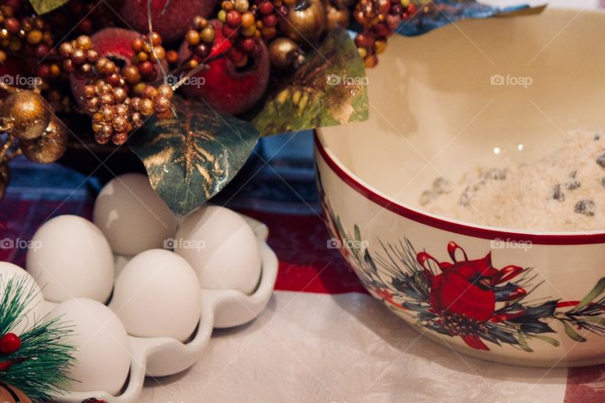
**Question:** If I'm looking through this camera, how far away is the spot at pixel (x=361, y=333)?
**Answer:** 594 millimetres

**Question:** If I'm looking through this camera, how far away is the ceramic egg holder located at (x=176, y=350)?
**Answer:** 556 millimetres

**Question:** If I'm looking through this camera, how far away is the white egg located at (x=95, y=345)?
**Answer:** 524 millimetres

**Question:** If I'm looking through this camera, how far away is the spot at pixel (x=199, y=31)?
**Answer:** 566 millimetres

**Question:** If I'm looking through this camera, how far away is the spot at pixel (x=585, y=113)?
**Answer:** 662 millimetres

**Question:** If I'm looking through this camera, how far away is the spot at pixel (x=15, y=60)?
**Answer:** 575 millimetres

